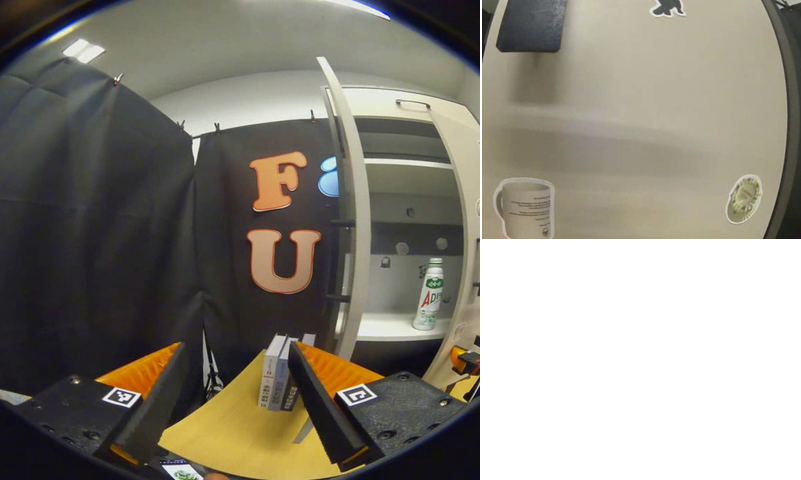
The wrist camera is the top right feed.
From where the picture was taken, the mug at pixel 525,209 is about 11.8 cm away.
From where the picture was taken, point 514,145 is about 12.0 cm away.
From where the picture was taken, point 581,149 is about 13.2 cm away.
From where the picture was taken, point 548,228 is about 12.2 cm away.
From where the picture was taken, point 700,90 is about 15.8 cm away.
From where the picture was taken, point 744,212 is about 17.0 cm away.
